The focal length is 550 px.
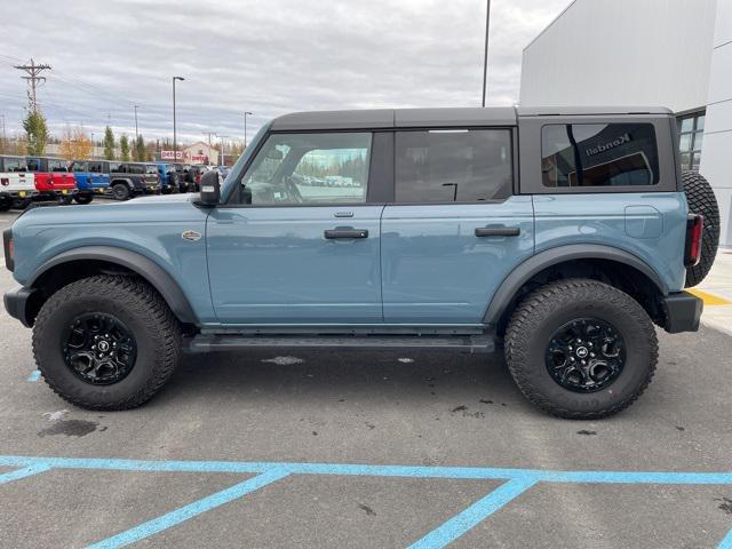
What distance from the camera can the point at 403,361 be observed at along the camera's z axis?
468 centimetres

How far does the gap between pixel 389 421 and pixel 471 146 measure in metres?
1.86

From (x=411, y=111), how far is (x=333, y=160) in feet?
2.02

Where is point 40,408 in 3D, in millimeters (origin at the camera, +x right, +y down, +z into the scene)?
(-2235, 923, 3779)

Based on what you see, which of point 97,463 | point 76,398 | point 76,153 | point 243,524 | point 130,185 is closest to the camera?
point 243,524

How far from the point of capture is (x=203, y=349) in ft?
12.1

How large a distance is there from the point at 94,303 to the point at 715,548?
3600mm

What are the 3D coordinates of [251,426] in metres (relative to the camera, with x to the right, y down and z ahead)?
(-0.73, 0.97, 3.51)

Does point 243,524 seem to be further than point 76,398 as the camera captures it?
No

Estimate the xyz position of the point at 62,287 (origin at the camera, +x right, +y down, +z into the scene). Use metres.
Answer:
(-2.12, 0.09, 3.84)

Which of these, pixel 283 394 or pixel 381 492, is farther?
pixel 283 394

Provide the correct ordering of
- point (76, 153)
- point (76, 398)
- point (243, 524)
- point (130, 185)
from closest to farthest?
point (243, 524), point (76, 398), point (130, 185), point (76, 153)

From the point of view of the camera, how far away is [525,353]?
3469mm

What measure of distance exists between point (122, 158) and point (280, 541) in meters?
80.4

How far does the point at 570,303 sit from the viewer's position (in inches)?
134

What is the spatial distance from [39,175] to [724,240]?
66.0 feet

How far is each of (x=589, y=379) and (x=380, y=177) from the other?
6.10 ft

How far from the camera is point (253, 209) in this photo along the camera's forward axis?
3.60 meters

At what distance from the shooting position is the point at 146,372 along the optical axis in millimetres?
3627

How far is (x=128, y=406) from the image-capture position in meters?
3.71

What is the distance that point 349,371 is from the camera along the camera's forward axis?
4492 millimetres

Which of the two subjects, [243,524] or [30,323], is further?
[30,323]

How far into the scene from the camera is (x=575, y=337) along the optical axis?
3.51 m
